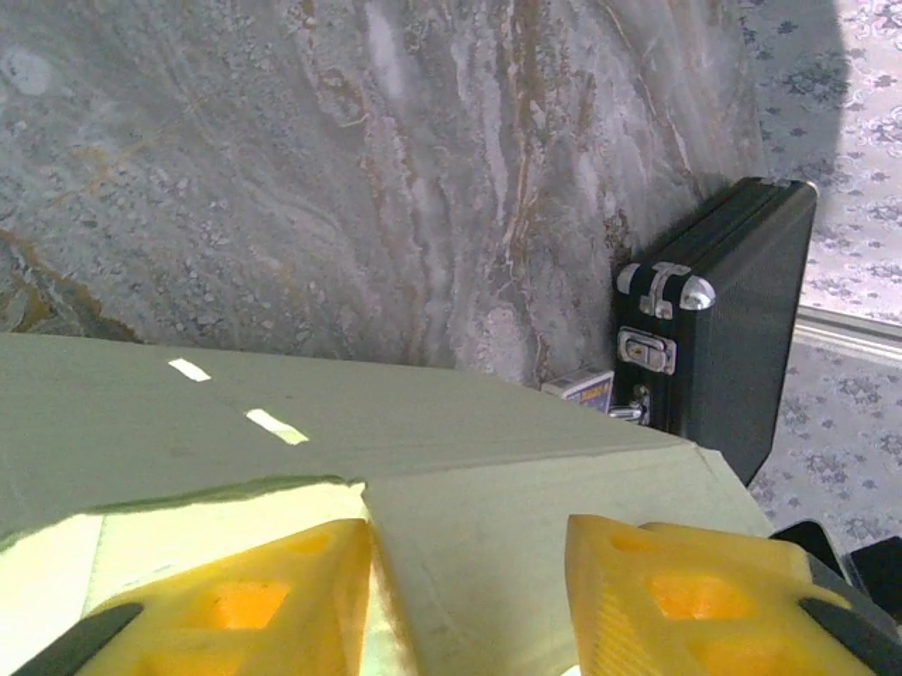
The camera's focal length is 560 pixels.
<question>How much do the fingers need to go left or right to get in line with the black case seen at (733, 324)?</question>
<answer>right: 18cm</answer>
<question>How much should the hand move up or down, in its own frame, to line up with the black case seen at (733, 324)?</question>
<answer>down: 8cm</answer>
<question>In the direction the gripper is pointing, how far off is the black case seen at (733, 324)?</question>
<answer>28cm</answer>
